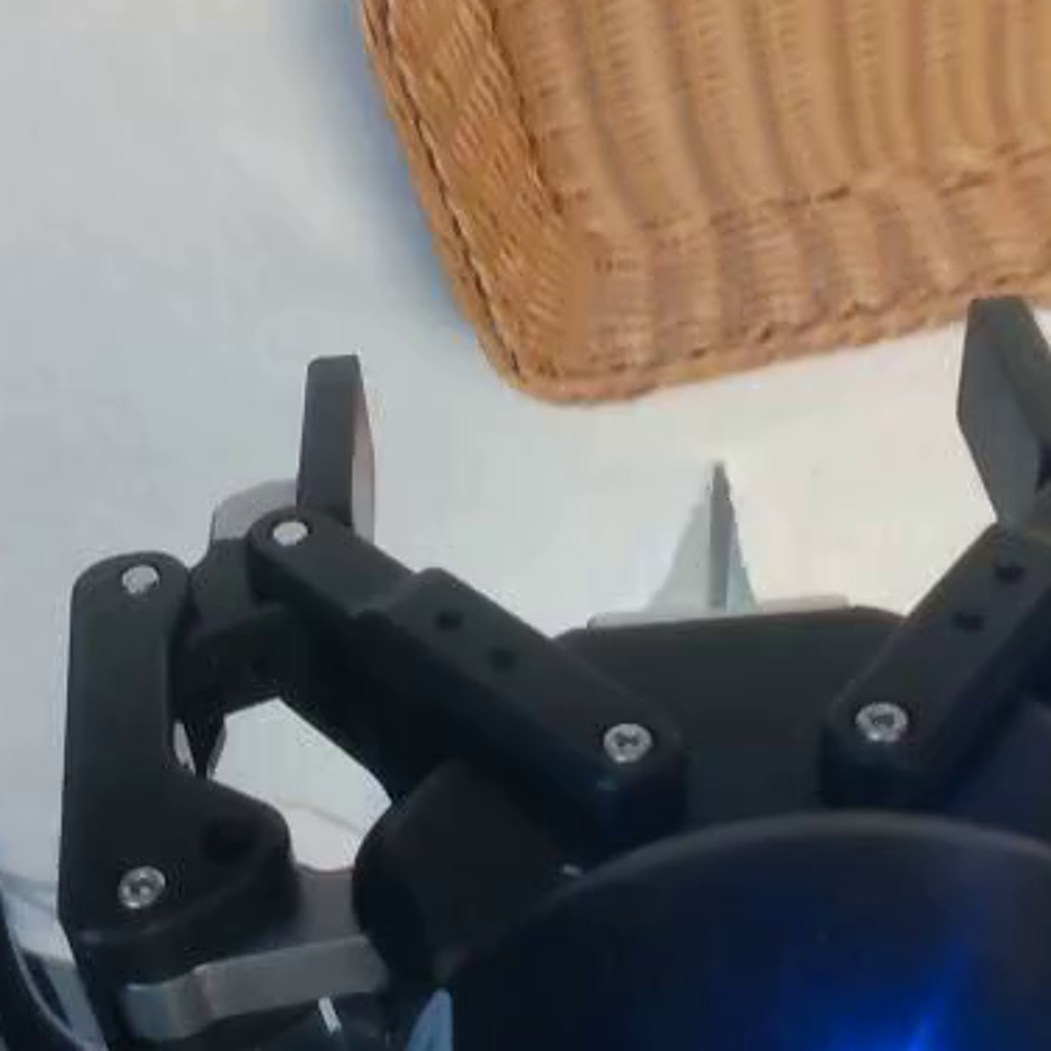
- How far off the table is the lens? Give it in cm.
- 52.3 cm
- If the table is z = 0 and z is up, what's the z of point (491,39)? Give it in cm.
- 1.8 cm
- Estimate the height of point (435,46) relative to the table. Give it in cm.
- 4.3 cm
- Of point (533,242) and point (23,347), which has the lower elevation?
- Point (23,347)
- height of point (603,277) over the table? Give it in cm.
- 2.1 cm
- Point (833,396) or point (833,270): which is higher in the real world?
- Point (833,270)
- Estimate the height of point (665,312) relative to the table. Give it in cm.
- 3.8 cm
